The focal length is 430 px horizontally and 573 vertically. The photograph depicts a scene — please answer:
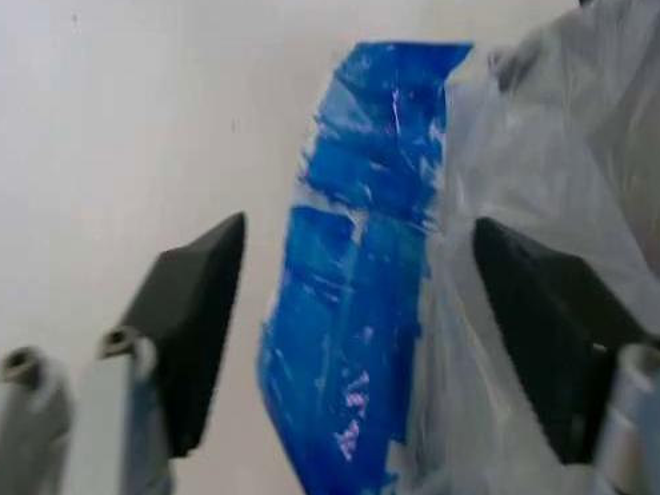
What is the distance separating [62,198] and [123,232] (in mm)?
50

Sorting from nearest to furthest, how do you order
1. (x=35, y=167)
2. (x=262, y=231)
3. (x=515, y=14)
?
(x=35, y=167)
(x=262, y=231)
(x=515, y=14)

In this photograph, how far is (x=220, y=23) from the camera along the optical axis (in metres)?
0.40

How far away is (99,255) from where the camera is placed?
360 mm

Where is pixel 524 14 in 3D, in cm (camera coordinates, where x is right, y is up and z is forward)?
(28.0, 25.2, 61.8)

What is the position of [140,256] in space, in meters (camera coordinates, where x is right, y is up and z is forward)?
(-0.167, -0.006, 0.377)

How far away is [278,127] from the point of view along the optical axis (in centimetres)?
43.5

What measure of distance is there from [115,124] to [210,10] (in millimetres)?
116

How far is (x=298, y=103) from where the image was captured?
44.4 centimetres

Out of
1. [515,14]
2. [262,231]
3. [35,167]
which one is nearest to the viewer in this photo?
[35,167]

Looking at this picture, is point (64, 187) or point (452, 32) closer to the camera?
point (64, 187)

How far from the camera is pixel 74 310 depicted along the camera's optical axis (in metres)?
0.35

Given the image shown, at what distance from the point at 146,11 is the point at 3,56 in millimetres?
109

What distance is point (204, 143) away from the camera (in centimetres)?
39.8

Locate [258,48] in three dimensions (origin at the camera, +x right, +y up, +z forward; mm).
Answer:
(-70, 145, 418)

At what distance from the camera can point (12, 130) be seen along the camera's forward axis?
322 millimetres

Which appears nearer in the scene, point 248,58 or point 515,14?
point 248,58

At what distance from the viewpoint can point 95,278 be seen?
1.182 feet

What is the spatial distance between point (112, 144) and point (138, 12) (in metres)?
0.09

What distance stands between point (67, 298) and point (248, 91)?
211 mm

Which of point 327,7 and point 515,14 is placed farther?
point 515,14

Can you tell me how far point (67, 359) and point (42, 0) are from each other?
0.21 meters

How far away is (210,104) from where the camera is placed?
398 mm
